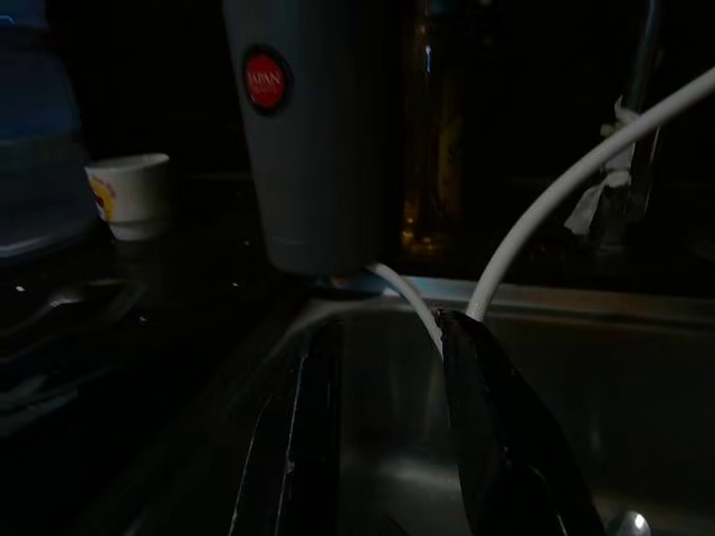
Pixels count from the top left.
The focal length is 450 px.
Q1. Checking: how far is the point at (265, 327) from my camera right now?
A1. about 34.7 centimeters

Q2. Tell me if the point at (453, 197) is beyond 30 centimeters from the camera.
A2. yes

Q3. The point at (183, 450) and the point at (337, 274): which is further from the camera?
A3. the point at (337, 274)

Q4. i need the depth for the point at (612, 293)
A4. about 35.5 centimeters

